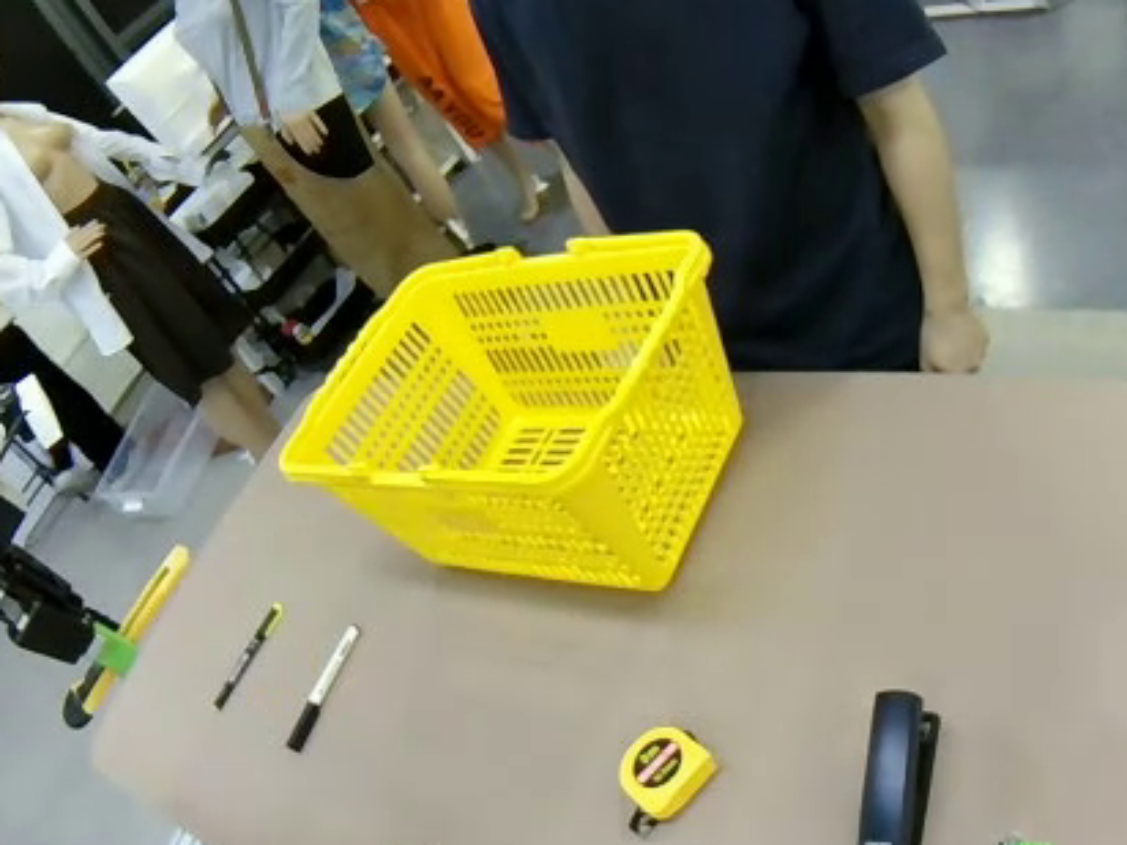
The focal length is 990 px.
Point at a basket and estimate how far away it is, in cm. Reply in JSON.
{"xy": [515, 414], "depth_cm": 100.3}
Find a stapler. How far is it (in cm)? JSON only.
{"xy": [895, 783], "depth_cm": 57.6}
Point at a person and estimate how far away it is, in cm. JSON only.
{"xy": [734, 72], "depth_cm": 82.3}
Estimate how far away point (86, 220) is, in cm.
195.3
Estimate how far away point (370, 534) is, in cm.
101.3
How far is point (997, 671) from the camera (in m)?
0.64
